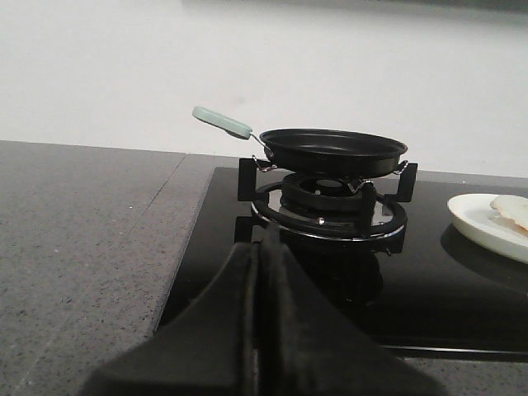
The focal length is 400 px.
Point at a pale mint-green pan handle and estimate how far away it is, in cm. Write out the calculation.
Position in the image: (235, 128)
Opposite edges: (193, 110), (250, 135)
Apparent size = sqrt((250 - 193)**2 + (135 - 110)**2) = 62 px
Actual size ~ 6.2 cm
Distance from the camera = focal length * actual size / apparent size = 400 * 6.2 / 62 = 40.0 cm
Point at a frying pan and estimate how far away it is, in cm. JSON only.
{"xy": [289, 152], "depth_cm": 39.9}
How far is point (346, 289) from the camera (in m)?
0.320
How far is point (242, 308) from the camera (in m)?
0.082
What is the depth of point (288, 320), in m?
0.077
